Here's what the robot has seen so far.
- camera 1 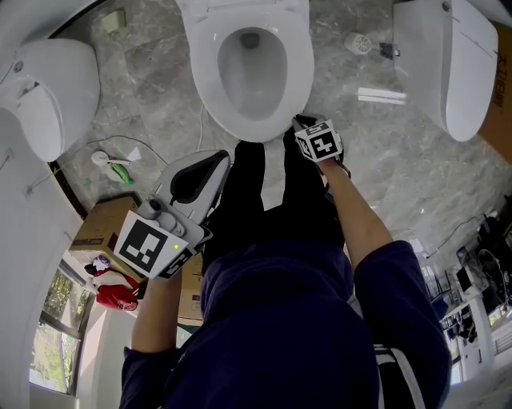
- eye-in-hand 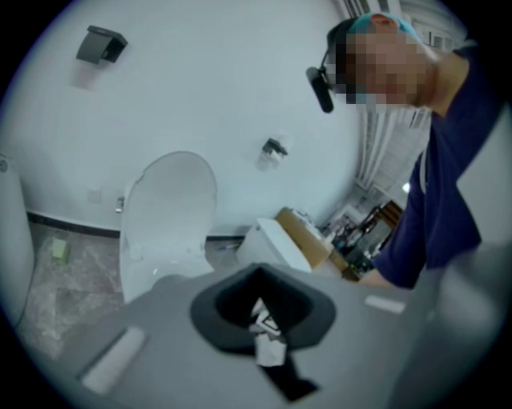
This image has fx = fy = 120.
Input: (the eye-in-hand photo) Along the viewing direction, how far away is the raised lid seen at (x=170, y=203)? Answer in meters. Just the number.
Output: 0.38
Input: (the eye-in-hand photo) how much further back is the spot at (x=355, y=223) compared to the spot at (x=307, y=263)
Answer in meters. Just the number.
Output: 3.02
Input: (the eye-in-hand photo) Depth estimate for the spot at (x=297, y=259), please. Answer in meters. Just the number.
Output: 0.97
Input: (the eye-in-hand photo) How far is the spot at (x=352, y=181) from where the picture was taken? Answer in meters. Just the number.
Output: 3.23
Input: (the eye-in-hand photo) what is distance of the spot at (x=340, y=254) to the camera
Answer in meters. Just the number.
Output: 3.44
